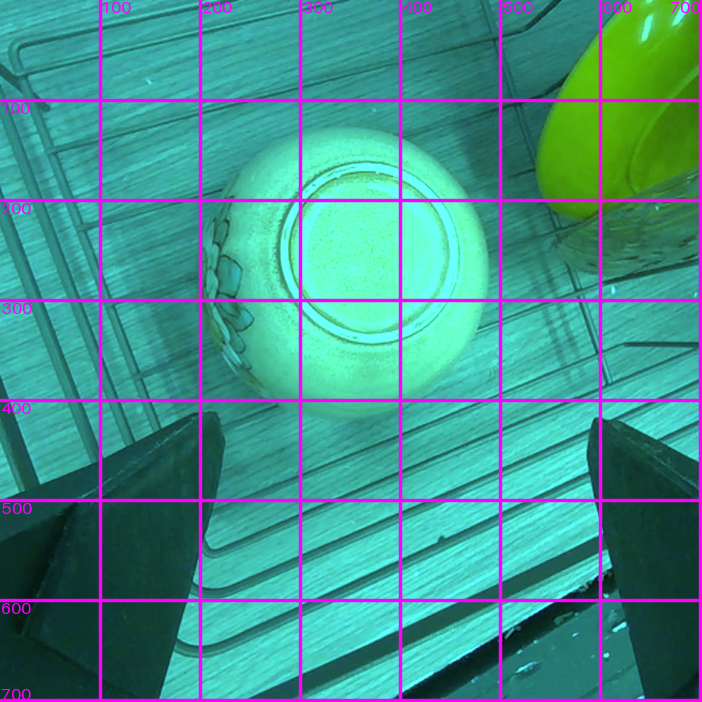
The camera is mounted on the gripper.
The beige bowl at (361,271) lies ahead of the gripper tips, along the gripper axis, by 2.7 inches.
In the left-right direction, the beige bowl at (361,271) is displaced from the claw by 0.5 inches left.
